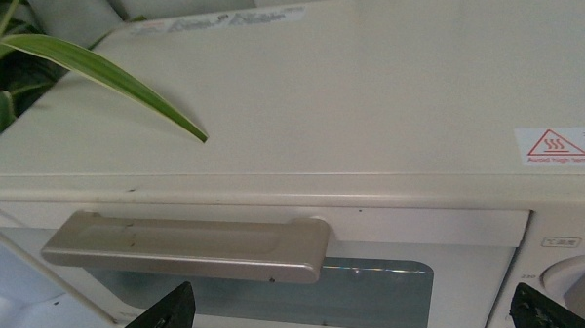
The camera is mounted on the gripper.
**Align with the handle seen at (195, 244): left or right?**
left

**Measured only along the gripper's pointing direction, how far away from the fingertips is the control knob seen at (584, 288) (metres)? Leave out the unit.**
0.047

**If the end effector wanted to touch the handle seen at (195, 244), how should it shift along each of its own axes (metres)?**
0.058 left, 0.028 down and 0.059 forward

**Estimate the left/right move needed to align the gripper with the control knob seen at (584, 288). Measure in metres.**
0.106 right

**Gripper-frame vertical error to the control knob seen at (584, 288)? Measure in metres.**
0.042 down

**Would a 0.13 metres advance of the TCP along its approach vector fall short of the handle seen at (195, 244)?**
Nope

